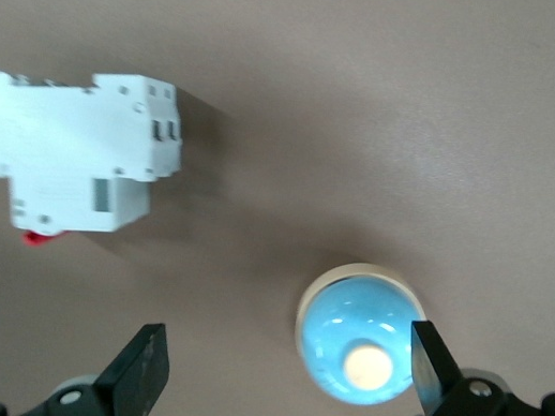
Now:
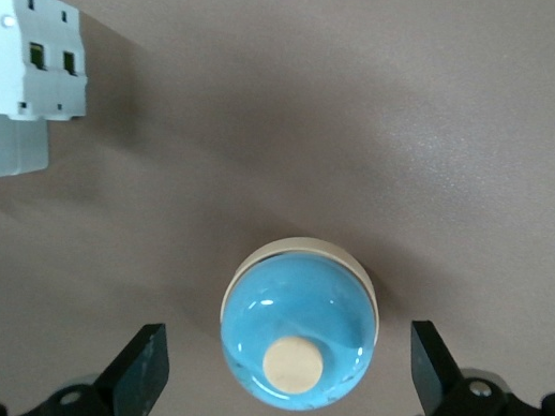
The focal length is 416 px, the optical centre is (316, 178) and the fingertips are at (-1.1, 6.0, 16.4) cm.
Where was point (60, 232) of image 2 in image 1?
[159, 266]
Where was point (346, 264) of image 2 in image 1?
[395, 282]
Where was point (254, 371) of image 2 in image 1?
[334, 374]
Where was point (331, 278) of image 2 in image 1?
[386, 295]
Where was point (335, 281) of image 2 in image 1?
[390, 297]
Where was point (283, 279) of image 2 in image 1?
[348, 300]
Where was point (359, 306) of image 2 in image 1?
[411, 316]
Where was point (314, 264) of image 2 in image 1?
[371, 285]
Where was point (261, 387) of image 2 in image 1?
[340, 387]
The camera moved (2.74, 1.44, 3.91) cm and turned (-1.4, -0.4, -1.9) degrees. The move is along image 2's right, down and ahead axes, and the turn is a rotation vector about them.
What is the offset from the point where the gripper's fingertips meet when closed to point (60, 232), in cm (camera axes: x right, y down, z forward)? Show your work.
Same point in image 1: (159, 266)
Lens distortion: small
With the camera's turn undone = (159, 266) rotated by (1.4, 0.4, 1.9) degrees = (160, 250)
Disparity in x = 160 - 60 = 100 px
Pixels from centre = 160 - 316 = -156 px
Depth = (focal length × move right - pixels from centre × move ahead) / disparity = (416 × 2.74 - (-156) × 3.91) / 100 = (1139.84 - (-609.96)) / 100 = 1749.8 / 100 = 17.5 cm
Right of the camera = (x - centre x) × depth / focal length = (60 - 316) × 17.5 / 416 = -10.8 cm
Down from the camera = (y - centre y) × depth / focal length = (232 - 178) × 17.5 / 416 = 2.3 cm
From the fingertips = (right, down, depth) - fingertips = (-10.8, 2.3, 17.5) - (-1.1, 6.0, 16.4) = (-9.7, -3.7, 1.1) cm
Is that point where the fingertips would close? no
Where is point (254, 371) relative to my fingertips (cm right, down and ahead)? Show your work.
Same point in image 1: (334, 374)
Lens distortion: small
With the camera's turn undone = (334, 374) rotated by (1.4, 0.4, 1.9) degrees = (330, 362)
Disparity in x = 330 - 254 = 76 px
Pixels from centre = 330 - 316 = 14 px
Depth = (focal length × move right - pixels from centre × move ahead) / disparity = (416 × 2.74 - 14 × 3.91) / 76 = (1139.84 - 54.74) / 76 = 1085.1 / 76 = 14.3 cm
Right of the camera = (x - centre x) × depth / focal length = (254 - 316) × 14.3 / 416 = -2.1 cm
Down from the camera = (y - centre y) × depth / focal length = (371 - 178) × 14.3 / 416 = 6.6 cm
From the fingertips = (right, down, depth) - fingertips = (-2.1, 6.6, 14.3) - (-1.1, 6.0, 16.4) = (-1.0, 0.6, -2.1) cm
Is that point where the fingertips would close? yes
